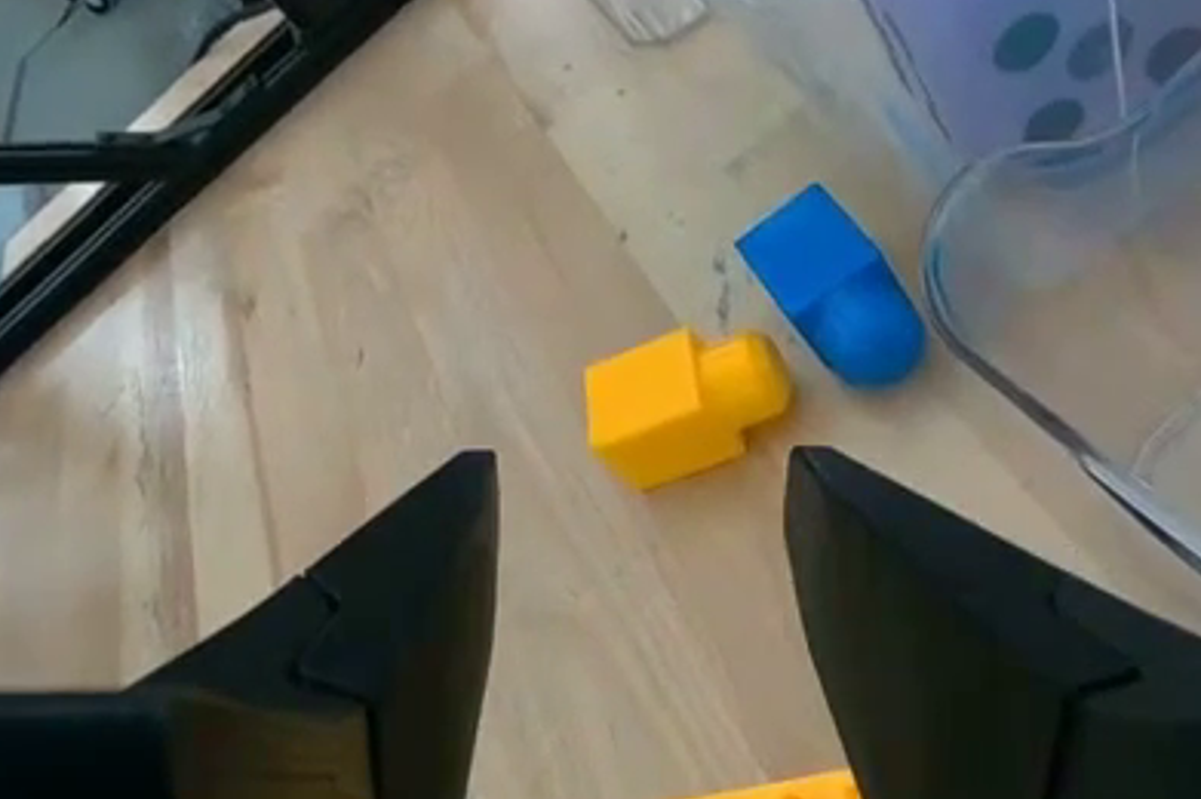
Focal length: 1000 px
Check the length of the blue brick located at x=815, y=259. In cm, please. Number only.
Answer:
6.2
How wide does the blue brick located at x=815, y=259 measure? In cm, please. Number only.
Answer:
3.0
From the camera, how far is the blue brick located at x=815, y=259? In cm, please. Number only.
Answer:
28.3
